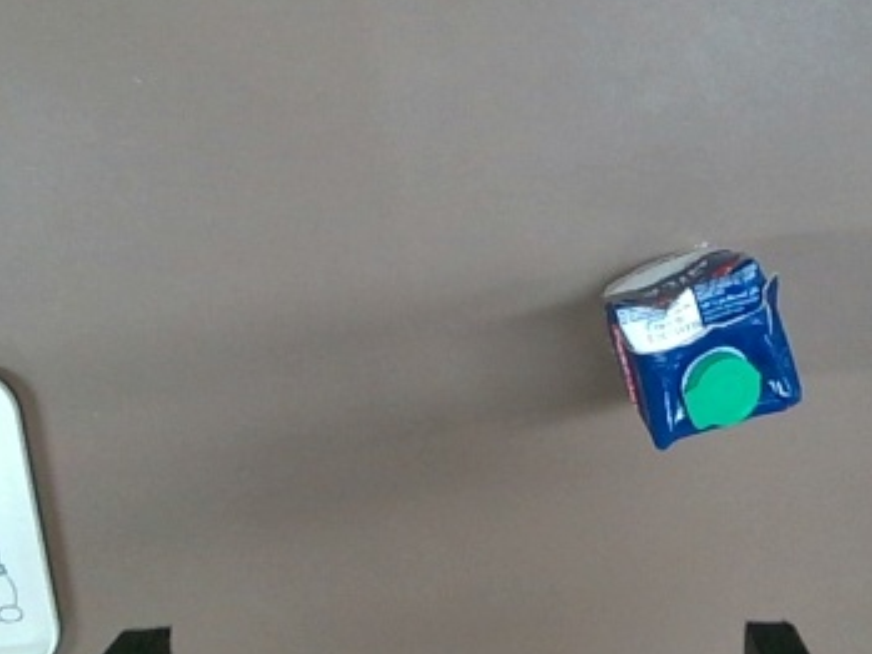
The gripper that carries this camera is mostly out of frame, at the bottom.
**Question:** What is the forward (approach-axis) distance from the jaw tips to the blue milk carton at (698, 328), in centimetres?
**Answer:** Approximately 24.8 centimetres.

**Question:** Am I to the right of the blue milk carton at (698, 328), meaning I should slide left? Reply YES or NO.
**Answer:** NO.

